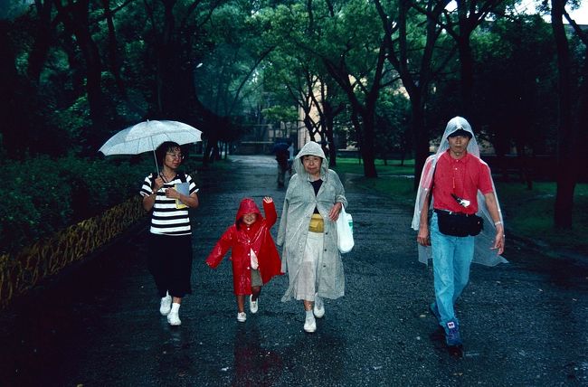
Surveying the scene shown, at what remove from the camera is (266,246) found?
5.56 meters

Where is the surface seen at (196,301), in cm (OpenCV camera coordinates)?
(-109, 121, 647)

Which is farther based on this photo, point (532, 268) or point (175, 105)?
point (175, 105)

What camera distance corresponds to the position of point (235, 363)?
15.0 ft

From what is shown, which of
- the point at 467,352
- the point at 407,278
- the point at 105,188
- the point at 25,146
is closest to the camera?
the point at 467,352

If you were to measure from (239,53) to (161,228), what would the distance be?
39.5 m

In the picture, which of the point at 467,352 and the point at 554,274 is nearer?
the point at 467,352

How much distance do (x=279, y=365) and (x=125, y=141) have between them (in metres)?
2.81

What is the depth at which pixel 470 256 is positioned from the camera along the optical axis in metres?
5.09

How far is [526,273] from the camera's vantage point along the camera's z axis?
8188 millimetres

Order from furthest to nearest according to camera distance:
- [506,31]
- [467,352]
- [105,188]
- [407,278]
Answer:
1. [506,31]
2. [105,188]
3. [407,278]
4. [467,352]

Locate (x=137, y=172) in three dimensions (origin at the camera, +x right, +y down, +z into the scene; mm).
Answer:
(-3557, -482, 13078)

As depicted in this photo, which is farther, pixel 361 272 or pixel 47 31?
pixel 47 31

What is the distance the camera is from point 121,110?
3212cm

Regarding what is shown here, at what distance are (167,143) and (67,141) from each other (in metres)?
10.1

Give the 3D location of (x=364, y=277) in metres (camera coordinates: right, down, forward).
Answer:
(0.94, 1.12, 7.75)

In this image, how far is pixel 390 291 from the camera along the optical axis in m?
6.98

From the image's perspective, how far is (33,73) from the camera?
51.8 feet

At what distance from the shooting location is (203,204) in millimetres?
16875

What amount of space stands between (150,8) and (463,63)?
11.5 metres

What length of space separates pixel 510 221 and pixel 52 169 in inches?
392

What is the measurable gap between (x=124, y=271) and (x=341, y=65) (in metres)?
20.6

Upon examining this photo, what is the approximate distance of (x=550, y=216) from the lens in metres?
13.8
